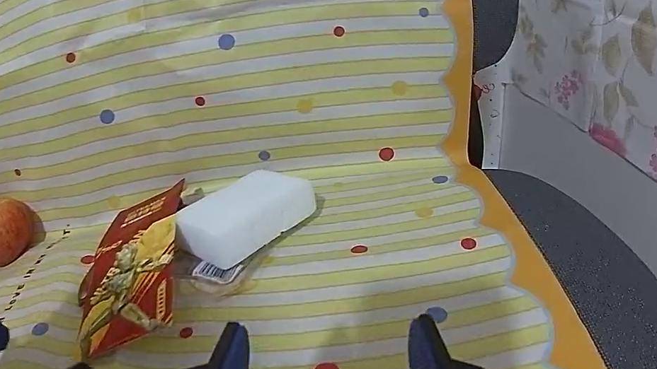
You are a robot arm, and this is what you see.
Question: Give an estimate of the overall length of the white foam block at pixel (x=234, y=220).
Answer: 0.112 m

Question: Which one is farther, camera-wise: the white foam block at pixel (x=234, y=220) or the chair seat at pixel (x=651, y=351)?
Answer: the white foam block

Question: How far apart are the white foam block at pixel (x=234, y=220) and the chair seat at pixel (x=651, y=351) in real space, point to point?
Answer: 0.298 m

